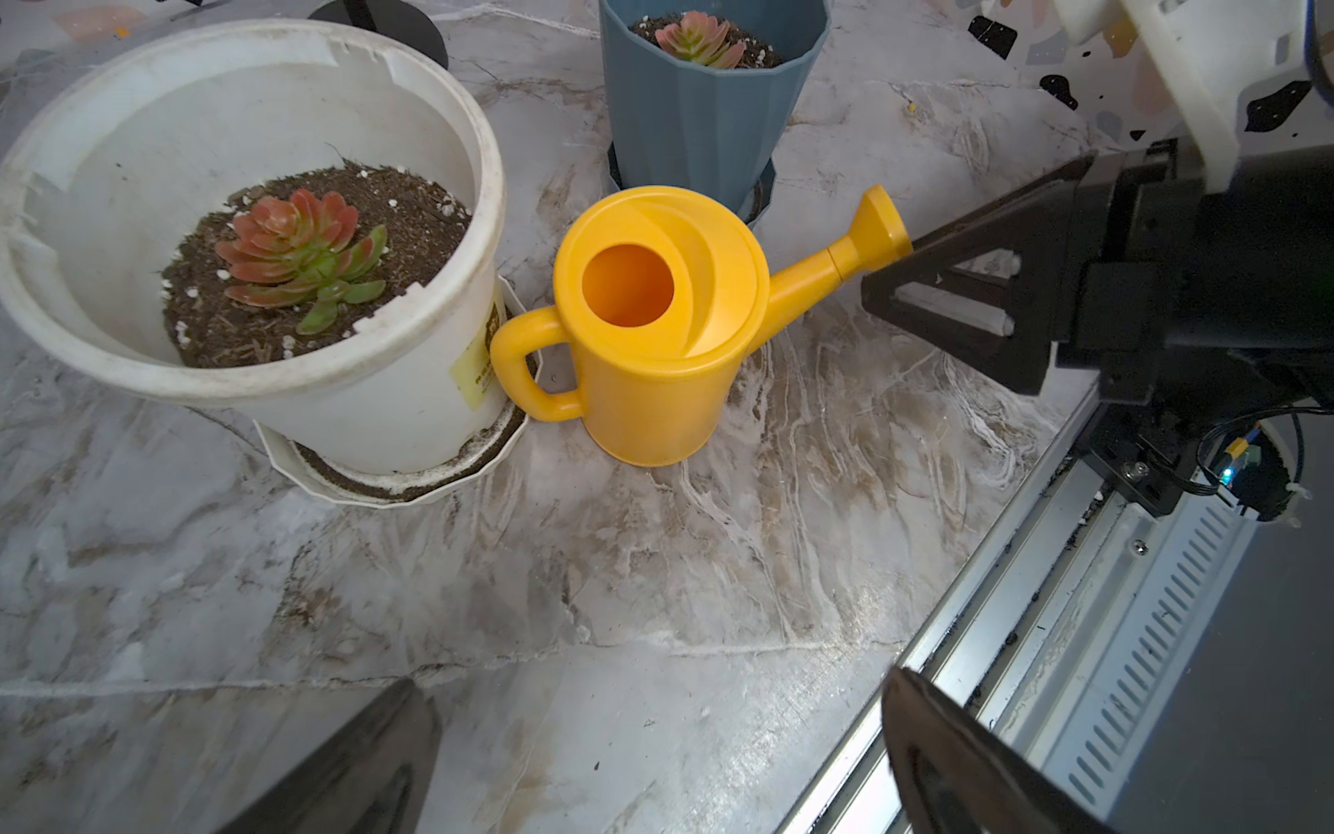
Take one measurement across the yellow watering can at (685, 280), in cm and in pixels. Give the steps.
Real size ≈ 9.1 cm
Edges: (607, 197), (751, 351)
Size in pixels = √((751 − 607)² + (351 − 197)²) = 211 px
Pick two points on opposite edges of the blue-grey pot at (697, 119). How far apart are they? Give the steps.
Real size ≈ 11.4 cm
Edges: (608, 105), (794, 105)
Size in pixels = 794 − 608 = 186 px
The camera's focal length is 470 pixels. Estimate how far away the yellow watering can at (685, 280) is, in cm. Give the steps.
Distance = focal length × real size / size in pixels = 470 × 9.1 / 211 = 20.3 cm
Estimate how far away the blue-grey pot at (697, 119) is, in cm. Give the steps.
Distance = focal length × real size / size in pixels = 470 × 11.4 / 186 = 28.8 cm
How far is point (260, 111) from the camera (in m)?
0.20
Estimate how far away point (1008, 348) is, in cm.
18.6
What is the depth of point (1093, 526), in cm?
32.3
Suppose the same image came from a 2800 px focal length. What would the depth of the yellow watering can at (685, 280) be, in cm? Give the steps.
Distance = focal length × real size / size in pixels = 2800 × 9.1 / 211 = 120.8 cm
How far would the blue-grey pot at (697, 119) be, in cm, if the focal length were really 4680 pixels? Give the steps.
Distance = focal length × real size / size in pixels = 4680 × 11.4 / 186 = 286.8 cm
